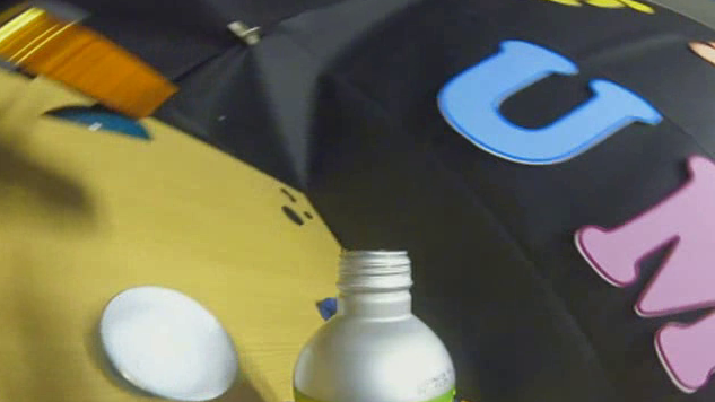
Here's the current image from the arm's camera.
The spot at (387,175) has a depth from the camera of 553 mm.
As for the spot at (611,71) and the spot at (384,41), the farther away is the spot at (384,41).
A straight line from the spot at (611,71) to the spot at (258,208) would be 568 mm long.
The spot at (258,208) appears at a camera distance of 462 mm.
